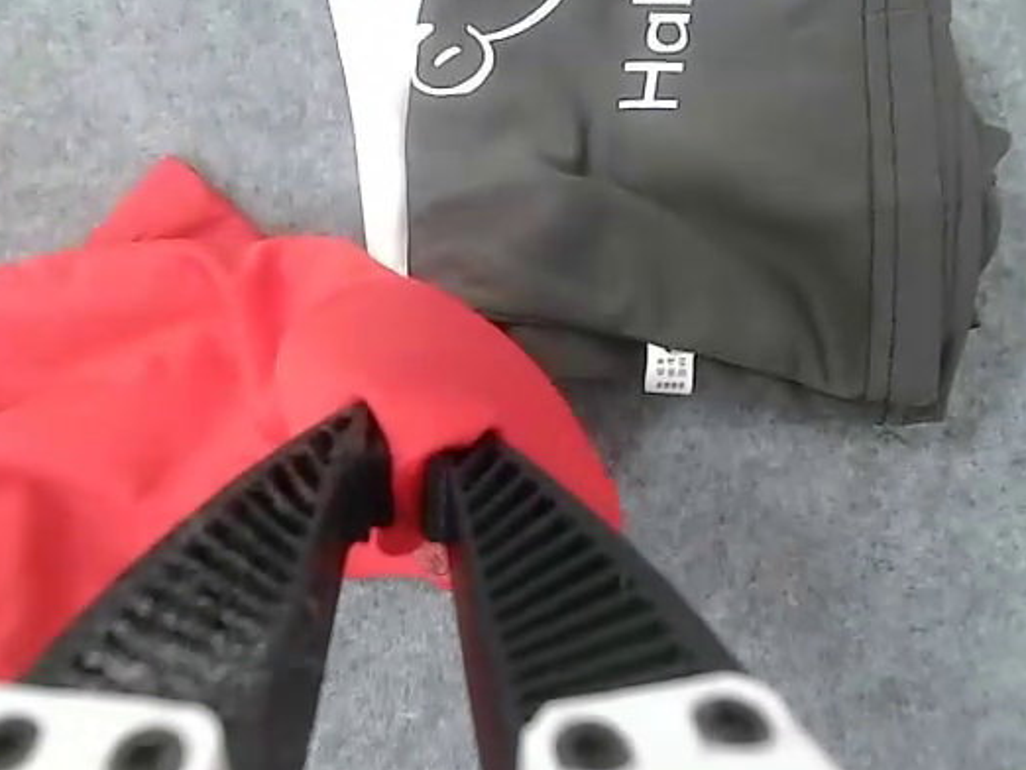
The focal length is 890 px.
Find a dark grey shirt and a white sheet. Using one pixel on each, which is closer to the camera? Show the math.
Dark grey shirt: pixel (698, 165), depth ≈ 27.7 cm
White sheet: pixel (364, 87), depth ≈ 30.8 cm
Depths: 27.7 < 30.8
Closer to the camera: dark grey shirt
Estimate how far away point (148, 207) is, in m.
0.298
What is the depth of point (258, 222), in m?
0.306
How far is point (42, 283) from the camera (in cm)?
26.7
